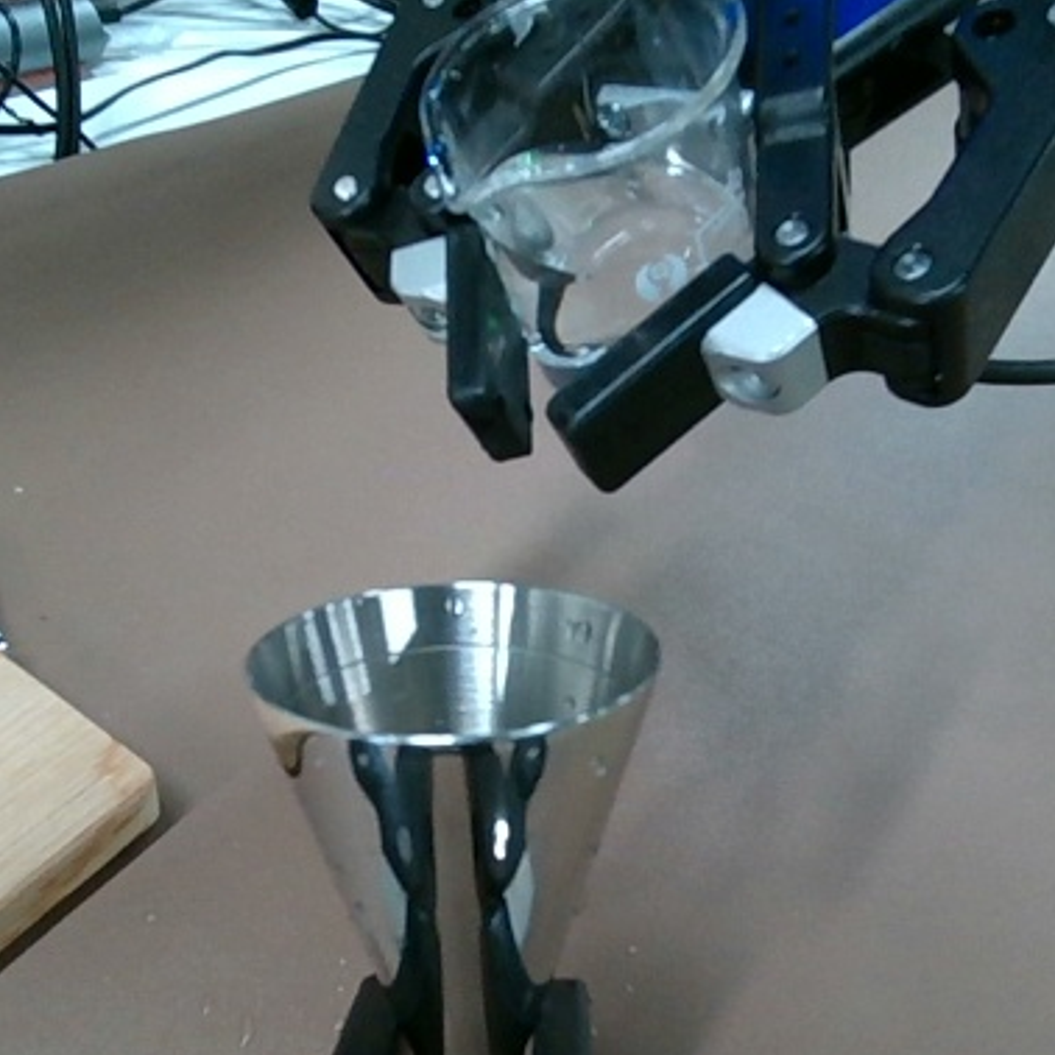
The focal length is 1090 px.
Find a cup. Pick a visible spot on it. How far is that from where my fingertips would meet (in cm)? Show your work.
Where the fingertips would meet: at (471, 1042), depth ≈ 16.4 cm
Cup: at (581, 118), depth ≈ 19.0 cm
Forward = object depth - fingertip depth = 19.0 - 16.4 = 2.6 cm
Right of the fingertips ≈ 1.8 cm
Down from the fingertips ≈ -15.3 cm
Total distance = sqrt(forward^2 + right^2 + down^2) = sqrt(2.6^2 + 1.8^2 + (-15.3)^2) = 15.6 cm
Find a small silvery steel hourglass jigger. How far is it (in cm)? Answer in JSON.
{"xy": [422, 788], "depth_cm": 10.8}
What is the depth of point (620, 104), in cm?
18.9
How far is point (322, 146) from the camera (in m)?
0.533
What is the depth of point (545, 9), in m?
0.187
